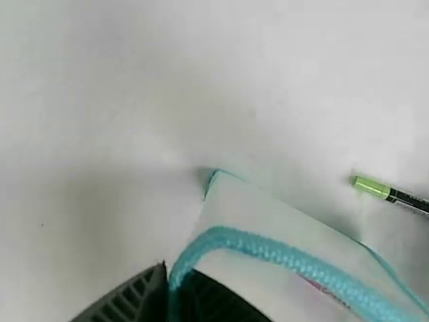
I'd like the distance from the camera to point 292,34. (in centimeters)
It's roughly 34.2 cm from the lens.
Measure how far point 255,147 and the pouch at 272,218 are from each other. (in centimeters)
~6.1 cm
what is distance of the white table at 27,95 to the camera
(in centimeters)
It's roughly 30.9 cm from the lens.
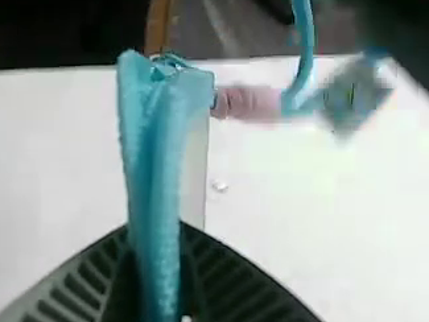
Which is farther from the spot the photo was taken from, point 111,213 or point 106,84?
I think point 106,84.
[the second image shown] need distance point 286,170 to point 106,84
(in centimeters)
~19.8 cm
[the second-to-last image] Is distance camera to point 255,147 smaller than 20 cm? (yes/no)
no
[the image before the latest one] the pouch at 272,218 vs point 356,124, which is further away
Point 356,124 is further away.
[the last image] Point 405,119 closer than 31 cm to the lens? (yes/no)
no
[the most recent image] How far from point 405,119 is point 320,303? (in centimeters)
Straight line: 24.9 cm.
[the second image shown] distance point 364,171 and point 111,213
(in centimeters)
About 23.5 cm apart.
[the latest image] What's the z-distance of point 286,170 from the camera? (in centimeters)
54.3 cm from the camera.
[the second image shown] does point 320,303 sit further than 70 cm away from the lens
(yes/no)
no
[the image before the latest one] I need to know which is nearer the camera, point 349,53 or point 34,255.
point 34,255
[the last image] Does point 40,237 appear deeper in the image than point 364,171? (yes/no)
no
